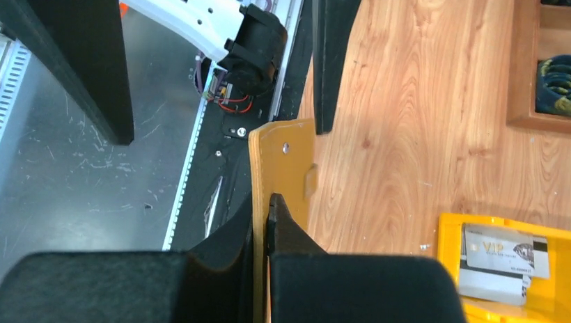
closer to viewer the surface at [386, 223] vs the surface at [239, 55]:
the surface at [239, 55]
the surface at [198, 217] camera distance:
0.46 m
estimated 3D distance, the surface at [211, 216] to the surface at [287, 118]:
0.20 m
